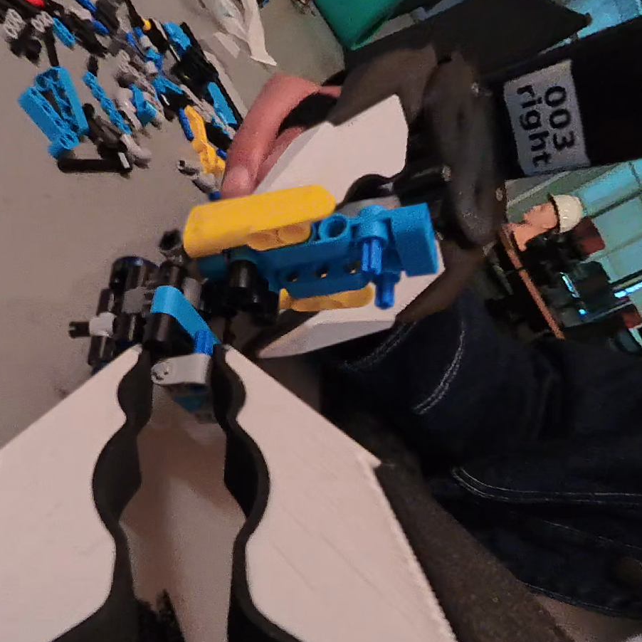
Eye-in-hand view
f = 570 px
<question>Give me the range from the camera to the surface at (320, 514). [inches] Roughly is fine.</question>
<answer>3</answer>
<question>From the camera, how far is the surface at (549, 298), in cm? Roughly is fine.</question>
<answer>392</answer>
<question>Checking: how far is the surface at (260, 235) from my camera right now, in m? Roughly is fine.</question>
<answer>0.15</answer>
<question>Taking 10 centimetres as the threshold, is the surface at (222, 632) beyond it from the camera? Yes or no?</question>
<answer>yes</answer>
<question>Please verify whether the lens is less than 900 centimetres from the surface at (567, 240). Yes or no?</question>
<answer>yes</answer>
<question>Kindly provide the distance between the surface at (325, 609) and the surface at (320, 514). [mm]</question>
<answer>17</answer>
